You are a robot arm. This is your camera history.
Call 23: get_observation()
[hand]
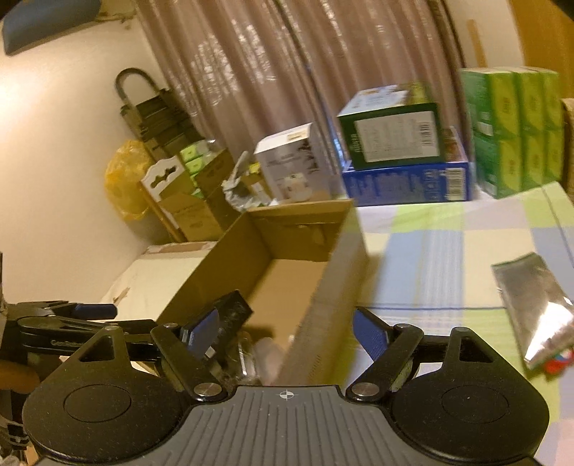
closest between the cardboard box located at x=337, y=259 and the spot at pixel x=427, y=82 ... the cardboard box located at x=337, y=259
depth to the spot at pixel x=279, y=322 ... 43 cm
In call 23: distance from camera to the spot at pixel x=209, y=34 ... 124 cm
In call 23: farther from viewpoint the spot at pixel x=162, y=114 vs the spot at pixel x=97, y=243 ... the spot at pixel x=162, y=114
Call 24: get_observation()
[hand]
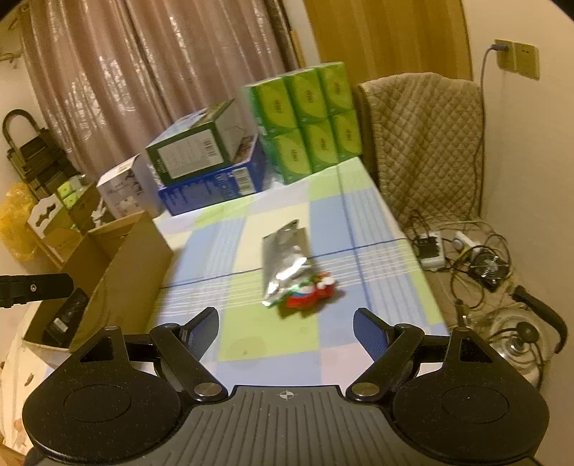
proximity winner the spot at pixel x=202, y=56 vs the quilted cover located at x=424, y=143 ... the quilted cover located at x=424, y=143
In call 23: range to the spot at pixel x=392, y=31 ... 94 cm
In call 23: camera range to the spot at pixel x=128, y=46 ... 133 cm
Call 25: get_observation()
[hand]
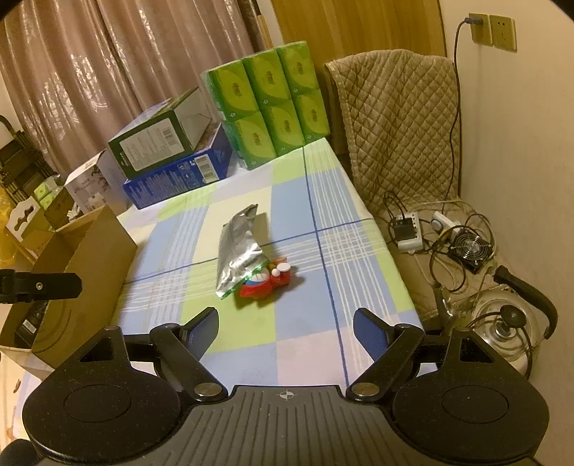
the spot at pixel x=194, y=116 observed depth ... 61 cm
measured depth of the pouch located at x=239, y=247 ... 35 cm
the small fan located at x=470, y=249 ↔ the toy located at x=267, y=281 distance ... 62 cm
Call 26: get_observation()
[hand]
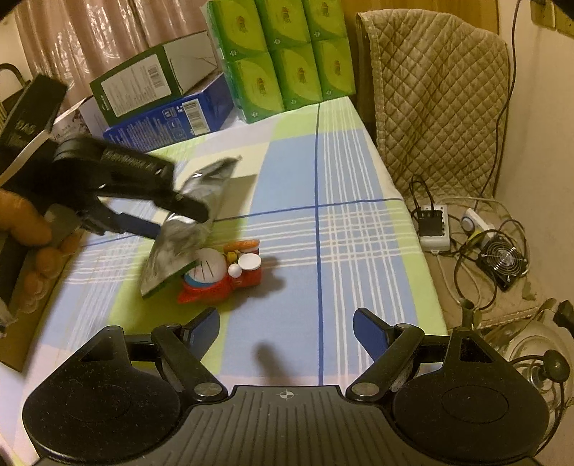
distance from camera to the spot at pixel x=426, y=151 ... 59 cm
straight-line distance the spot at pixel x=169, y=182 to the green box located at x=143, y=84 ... 42 cm
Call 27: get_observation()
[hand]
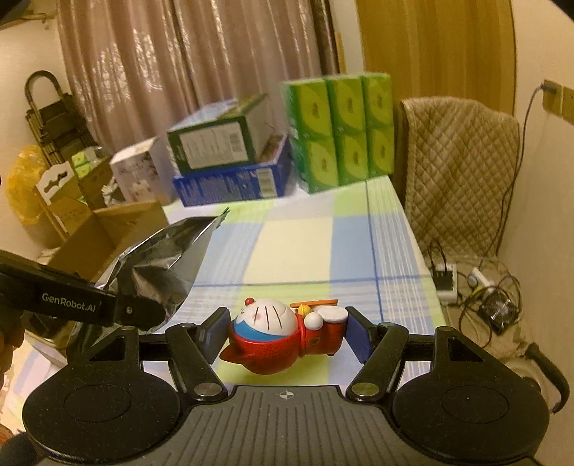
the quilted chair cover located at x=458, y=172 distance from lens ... 64 cm
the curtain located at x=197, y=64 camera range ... 122 cm
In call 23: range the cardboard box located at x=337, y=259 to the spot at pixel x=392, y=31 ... 135 cm
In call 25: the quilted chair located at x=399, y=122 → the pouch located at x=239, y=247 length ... 62 cm
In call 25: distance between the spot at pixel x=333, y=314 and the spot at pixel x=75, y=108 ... 197 cm
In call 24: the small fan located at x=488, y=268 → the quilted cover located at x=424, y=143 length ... 42 cm
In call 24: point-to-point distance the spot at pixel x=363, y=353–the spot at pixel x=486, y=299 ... 54 cm
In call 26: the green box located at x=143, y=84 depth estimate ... 40 cm
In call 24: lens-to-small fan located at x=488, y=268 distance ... 63 cm
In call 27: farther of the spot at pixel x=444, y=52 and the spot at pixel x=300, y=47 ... the spot at pixel x=300, y=47
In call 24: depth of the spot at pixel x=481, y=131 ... 64 cm
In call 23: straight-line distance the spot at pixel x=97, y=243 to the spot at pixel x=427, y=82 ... 209 cm
